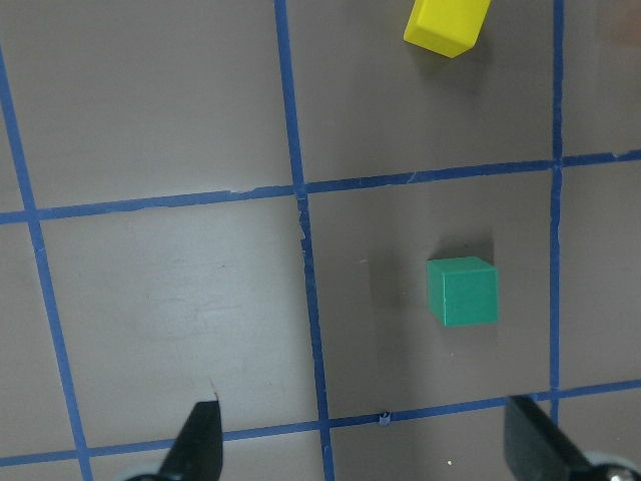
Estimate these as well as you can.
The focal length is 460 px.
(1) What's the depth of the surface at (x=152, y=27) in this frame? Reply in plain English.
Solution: Around 0.39 metres.
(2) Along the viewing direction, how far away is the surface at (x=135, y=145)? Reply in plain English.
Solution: Approximately 0.40 metres.
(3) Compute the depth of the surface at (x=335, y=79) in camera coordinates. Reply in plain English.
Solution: Maybe 0.41 metres.
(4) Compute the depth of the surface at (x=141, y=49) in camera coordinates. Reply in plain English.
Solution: The depth is 0.39 metres.
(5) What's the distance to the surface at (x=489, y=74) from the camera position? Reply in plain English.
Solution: Looks like 0.41 metres.
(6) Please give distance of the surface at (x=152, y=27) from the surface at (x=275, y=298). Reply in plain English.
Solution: Just about 0.26 metres.
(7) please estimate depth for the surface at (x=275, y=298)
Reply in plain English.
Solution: It's roughly 0.44 metres from the lens.
